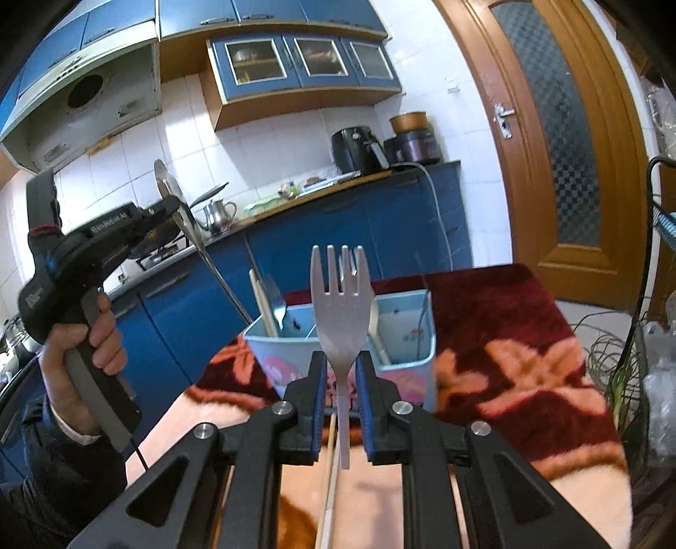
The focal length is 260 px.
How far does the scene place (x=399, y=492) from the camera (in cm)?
15.8

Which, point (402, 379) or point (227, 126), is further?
point (227, 126)

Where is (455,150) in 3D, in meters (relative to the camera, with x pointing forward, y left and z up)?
(1.218, -0.671, 0.818)

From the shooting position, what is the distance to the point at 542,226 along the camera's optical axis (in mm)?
959

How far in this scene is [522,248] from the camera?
1.099 m

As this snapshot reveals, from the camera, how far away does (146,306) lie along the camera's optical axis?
24.08 inches

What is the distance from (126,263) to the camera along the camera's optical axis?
2.903 feet

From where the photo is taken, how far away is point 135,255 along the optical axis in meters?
0.706

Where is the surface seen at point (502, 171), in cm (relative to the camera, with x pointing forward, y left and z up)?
(102.0, -83.0, 62.1)

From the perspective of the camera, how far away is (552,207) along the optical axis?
870 mm

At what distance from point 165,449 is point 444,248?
1.401m

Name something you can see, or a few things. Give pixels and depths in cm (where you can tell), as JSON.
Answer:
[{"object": "red floral cloth", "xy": [506, 338], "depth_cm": 26.7}, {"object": "silver fork", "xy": [339, 296]}, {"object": "loose chopstick", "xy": [330, 465], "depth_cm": 19.7}, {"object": "long metal spoon", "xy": [190, 228], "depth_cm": 22.3}, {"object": "light blue utensil holder", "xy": [405, 368], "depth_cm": 20.3}]

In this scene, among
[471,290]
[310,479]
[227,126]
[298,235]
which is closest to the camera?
[310,479]

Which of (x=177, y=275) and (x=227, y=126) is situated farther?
(x=227, y=126)

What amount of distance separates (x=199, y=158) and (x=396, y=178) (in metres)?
0.945

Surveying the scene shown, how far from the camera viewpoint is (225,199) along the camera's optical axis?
44.15 inches

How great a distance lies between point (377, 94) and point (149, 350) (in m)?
1.705

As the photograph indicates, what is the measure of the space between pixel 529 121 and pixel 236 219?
1.481 meters
